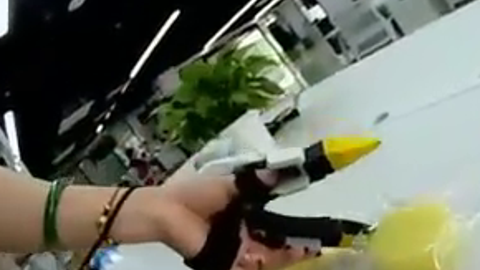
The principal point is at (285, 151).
Input: Compute the position of the potted plant relative to the camera in cm. Axis convention: x right, y down, z forward.
Output: (-15.1, -14.9, 91.7)
